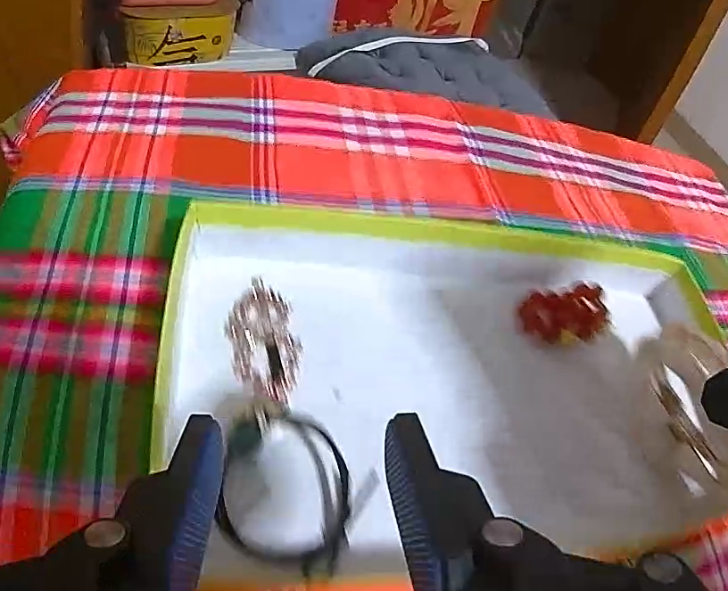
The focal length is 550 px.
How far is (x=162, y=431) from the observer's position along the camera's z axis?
159 millimetres

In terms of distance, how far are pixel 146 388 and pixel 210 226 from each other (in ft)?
0.243

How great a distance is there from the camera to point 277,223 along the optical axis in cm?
23.4

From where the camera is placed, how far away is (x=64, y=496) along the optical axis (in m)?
0.160

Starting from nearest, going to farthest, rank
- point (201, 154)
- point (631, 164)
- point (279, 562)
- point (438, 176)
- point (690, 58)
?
point (279, 562) → point (201, 154) → point (438, 176) → point (631, 164) → point (690, 58)

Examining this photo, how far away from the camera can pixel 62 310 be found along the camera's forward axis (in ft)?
0.672

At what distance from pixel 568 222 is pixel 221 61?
729 millimetres

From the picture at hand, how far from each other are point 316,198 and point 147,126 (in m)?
0.111

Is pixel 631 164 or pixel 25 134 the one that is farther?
pixel 631 164

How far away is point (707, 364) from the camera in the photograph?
0.704 feet

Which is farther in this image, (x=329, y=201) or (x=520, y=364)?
(x=329, y=201)

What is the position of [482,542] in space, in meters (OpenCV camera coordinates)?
(0.019, 0.038, 0.077)

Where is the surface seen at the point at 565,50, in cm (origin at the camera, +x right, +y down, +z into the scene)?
(77.2, -90.4, 181.3)

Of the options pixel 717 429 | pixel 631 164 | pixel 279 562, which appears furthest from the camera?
pixel 631 164

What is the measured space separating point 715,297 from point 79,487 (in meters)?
0.395

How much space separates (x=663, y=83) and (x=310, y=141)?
1.124m

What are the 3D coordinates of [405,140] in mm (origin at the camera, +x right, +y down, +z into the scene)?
(28, -99, 341)

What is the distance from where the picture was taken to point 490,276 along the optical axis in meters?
0.274

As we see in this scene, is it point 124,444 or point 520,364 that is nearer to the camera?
point 124,444

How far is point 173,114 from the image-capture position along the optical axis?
0.998ft

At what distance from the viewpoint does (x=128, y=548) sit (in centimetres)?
7.1

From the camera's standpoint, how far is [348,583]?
16.9 centimetres

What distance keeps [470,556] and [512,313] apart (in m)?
0.201
